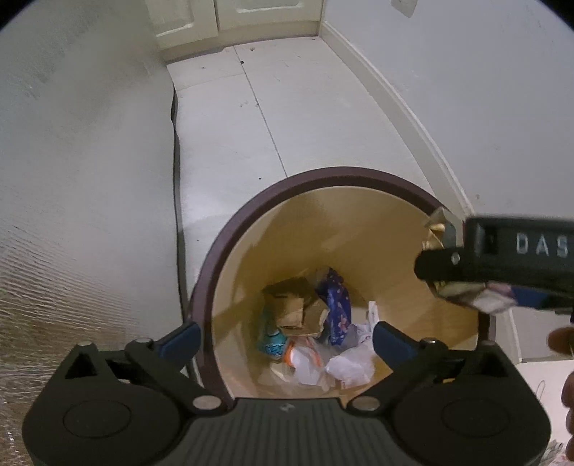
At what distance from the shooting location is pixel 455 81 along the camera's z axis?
0.378m

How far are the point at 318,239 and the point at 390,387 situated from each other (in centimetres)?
26.1

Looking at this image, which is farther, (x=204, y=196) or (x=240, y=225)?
(x=204, y=196)

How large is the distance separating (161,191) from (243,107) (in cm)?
33.6

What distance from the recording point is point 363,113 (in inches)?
24.56

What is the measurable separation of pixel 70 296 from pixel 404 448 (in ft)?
0.735

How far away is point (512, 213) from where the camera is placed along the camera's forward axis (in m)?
0.345

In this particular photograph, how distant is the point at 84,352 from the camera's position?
0.227ft

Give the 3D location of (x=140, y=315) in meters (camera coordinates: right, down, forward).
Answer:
(-0.164, 0.088, 0.257)

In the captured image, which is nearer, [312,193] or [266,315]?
[312,193]

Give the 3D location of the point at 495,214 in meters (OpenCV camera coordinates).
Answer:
(0.382, -0.045, 0.386)

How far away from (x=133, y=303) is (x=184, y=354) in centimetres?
18.2

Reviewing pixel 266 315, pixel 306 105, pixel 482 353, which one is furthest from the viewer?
pixel 306 105

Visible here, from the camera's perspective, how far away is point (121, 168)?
0.275 meters

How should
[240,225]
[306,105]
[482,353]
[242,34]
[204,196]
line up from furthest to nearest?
[242,34]
[306,105]
[204,196]
[240,225]
[482,353]

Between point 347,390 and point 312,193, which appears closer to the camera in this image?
point 312,193

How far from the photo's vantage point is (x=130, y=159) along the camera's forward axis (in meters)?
0.305

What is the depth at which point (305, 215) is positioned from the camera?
0.845 ft

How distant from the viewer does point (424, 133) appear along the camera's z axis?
51.7cm

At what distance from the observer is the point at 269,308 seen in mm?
370

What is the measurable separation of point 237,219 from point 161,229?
0.226m

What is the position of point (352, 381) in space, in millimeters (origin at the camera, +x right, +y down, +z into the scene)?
(83, 186, 295)

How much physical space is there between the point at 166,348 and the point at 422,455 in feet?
0.335
